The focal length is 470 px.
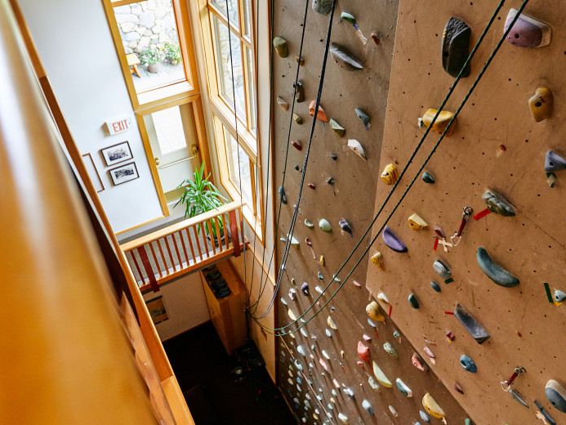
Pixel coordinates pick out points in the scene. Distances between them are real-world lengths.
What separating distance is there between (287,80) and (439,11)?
150cm

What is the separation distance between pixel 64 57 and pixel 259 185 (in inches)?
91.8

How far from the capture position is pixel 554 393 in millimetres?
1761

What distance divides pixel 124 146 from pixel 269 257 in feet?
7.18

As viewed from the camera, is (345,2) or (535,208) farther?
(345,2)

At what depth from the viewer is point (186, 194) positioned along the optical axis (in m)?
5.72

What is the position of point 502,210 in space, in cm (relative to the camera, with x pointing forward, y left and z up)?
(163, -76, 1)

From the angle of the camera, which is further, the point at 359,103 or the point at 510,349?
the point at 359,103

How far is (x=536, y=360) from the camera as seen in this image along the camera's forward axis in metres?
1.81

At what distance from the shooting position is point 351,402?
4.07m

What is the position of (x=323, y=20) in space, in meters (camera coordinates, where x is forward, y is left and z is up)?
(2.35, -0.20, 0.95)

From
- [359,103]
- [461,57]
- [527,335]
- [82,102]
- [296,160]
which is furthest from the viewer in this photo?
[82,102]

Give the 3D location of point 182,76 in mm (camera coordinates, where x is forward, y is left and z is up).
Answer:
(5564, 1175, 1591)

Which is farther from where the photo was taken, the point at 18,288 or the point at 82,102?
the point at 82,102

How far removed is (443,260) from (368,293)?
0.96 meters

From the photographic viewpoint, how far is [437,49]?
5.36 ft

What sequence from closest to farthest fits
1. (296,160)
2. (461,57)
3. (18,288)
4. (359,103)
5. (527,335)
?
(18,288)
(461,57)
(527,335)
(359,103)
(296,160)

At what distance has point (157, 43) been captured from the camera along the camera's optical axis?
17.0 ft

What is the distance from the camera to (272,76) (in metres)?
3.15

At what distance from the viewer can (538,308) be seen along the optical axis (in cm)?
170

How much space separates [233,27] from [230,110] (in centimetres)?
106

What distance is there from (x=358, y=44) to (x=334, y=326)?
90.7 inches

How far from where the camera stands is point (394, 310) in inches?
104
